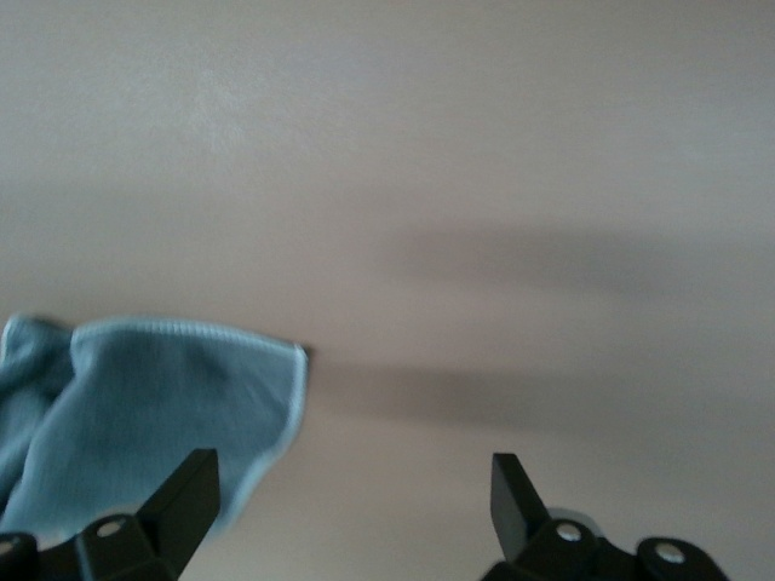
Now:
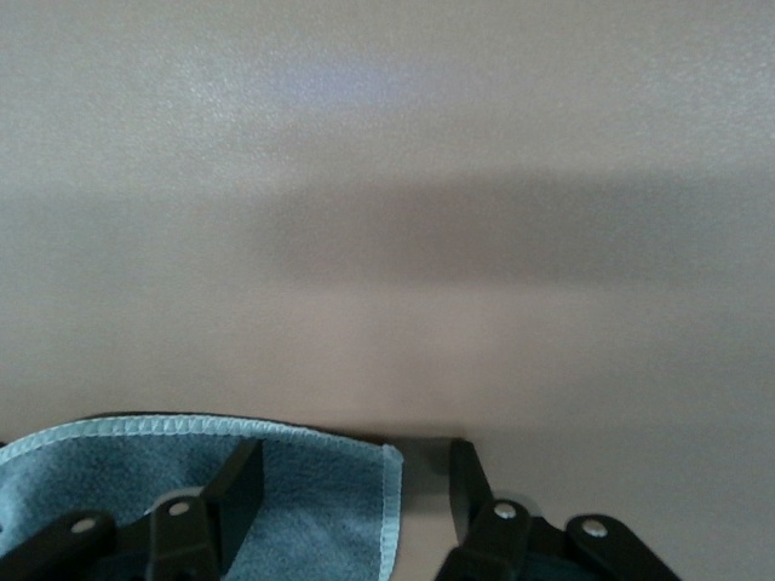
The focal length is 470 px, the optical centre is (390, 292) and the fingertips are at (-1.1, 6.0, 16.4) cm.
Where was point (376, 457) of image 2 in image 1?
[290, 354]
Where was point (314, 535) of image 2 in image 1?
[252, 396]
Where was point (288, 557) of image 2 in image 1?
[236, 406]
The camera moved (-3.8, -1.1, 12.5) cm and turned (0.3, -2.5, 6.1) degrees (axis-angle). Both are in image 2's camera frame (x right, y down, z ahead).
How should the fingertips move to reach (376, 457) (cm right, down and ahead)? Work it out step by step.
In image 1: (290, 354)
Lens distortion: small
With the camera's turn undone = (290, 354) rotated by (-0.3, 2.5, -6.1) degrees = (318, 365)
Parallax in y = 365 − 457 = -92 px
Pixels from centre = 365 − 292 = 73 px
Depth = (focal length × move down − pixels from centre × move ahead) / parallax = (470 × (-1.1) − 73 × 12.5) / (-92) = (-517 − 912.5) / (-92) = -1429.5 / (-92) = 15.5 cm
Right of the camera = (x − centre x) × depth / focal length = (376 − 390) × 15.5 / 470 = -0.5 cm
Down from the camera = (y − centre y) × depth / focal length = (457 − 292) × 15.5 / 470 = 5.4 cm
Offset = (right, down, depth) − fingertips = (-0.5, 5.4, 15.5) − (-1.1, 6.0, 16.4) = (0.6, -0.6, -0.9) cm
Between the fingers? yes
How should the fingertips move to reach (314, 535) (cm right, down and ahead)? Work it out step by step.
In image 1: (252, 396)
Lens distortion: small
With the camera's turn undone = (252, 396) rotated by (-0.3, 2.5, -6.1) degrees = (286, 410)
Parallax in y = 410 − 535 = -125 px
Pixels from centre = 410 − 292 = 118 px
Depth = (focal length × move down − pixels from centre × move ahead) / parallax = (470 × (-1.1) − 118 × 12.5) / (-125) = (-517 − 1475) / (-125) = -1992 / (-125) = 15.9 cm
Right of the camera = (x − centre x) × depth / focal length = (314 − 390) × 15.9 / 470 = -2.6 cm
Down from the camera = (y − centre y) × depth / focal length = (535 − 292) × 15.9 / 470 = 8.2 cm
Offset = (right, down, depth) − fingertips = (-2.6, 8.2, 15.9) − (-1.1, 6.0, 16.4) = (-1.5, 2.2, -0.5) cm
Between the fingers? no
